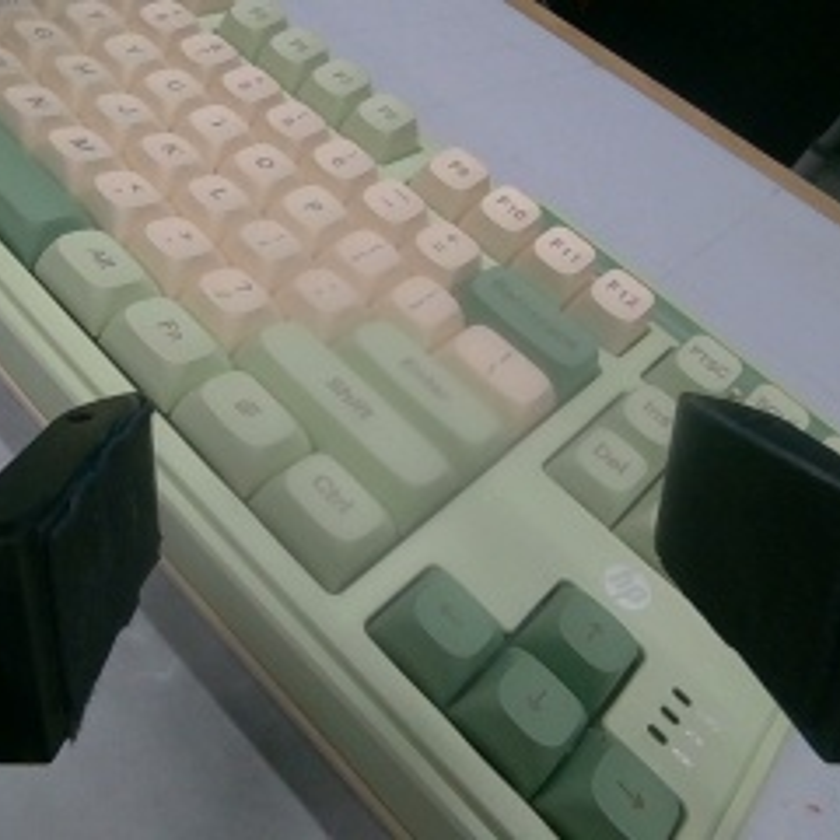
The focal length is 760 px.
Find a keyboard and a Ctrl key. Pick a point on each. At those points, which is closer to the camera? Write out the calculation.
Keyboard: pixel (197, 232), depth ~ 17.0 cm
Ctrl key: pixel (320, 512), depth ~ 13.3 cm
Depths: 13.3 < 17.0
Closer to the camera: Ctrl key
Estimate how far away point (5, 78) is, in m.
0.187
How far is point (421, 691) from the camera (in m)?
0.125
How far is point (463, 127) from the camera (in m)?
0.315
